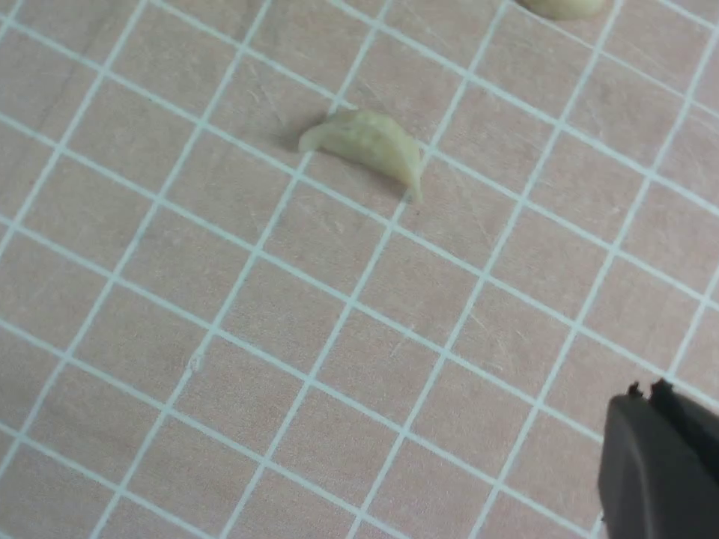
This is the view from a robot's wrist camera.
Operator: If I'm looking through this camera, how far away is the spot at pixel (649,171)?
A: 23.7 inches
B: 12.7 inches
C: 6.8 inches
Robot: B: 12.7 inches
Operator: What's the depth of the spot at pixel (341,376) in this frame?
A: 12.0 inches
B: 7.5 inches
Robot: A: 12.0 inches
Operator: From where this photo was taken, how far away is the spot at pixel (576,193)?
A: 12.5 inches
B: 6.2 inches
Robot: A: 12.5 inches
